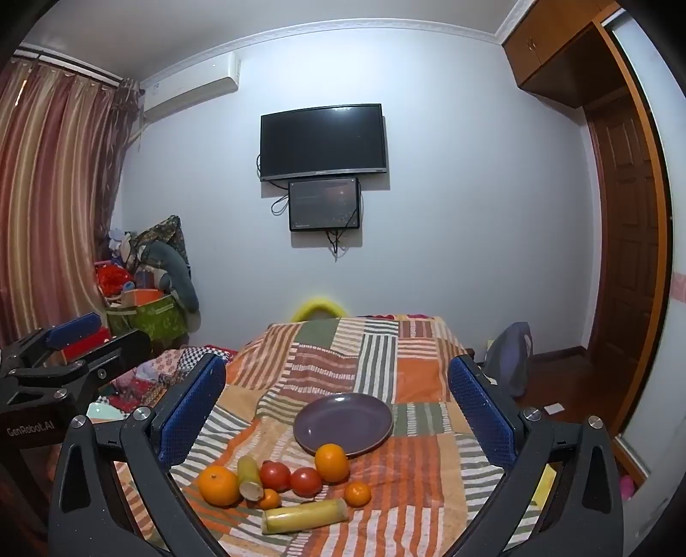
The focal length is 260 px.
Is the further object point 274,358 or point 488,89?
point 488,89

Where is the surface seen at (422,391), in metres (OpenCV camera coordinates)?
(0.204, 0.250, 0.559)

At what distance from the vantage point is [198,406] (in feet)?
0.262

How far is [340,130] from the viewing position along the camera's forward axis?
4.283 feet

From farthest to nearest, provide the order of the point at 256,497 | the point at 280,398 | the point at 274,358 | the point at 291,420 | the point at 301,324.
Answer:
the point at 301,324
the point at 274,358
the point at 280,398
the point at 291,420
the point at 256,497

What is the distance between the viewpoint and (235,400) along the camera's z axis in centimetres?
56.0

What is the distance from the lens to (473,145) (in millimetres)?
1291

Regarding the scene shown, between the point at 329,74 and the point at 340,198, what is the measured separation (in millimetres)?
879

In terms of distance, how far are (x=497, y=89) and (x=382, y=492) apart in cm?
210.6

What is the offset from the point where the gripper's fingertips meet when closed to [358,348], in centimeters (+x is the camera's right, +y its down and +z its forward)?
(6.5, 14.9, 62.2)

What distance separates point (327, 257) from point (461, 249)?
792 millimetres

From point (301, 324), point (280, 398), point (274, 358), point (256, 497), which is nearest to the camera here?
point (256, 497)

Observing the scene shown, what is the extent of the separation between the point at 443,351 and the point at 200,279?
60.90 inches

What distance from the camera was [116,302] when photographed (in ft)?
4.066

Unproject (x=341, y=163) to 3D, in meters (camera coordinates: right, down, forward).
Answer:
(0.035, -0.655, 1.343)

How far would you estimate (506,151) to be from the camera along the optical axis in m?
1.264

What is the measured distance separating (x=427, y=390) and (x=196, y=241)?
1627mm

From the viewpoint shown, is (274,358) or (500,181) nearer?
(274,358)

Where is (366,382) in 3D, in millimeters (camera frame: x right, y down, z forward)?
(77, 246, 627)

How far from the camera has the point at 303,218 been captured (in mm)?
1411

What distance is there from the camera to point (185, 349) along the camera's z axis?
1.024m

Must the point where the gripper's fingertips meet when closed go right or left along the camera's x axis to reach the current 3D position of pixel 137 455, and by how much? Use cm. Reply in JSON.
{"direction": "left", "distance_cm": 5.3}

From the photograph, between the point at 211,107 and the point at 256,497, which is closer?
the point at 256,497

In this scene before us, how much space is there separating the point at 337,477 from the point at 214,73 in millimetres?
2088

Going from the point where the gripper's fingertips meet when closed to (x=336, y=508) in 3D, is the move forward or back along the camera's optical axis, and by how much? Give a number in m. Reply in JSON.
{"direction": "forward", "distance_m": 0.114}

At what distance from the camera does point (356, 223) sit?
54.75 inches

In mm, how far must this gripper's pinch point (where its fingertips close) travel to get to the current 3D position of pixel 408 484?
333
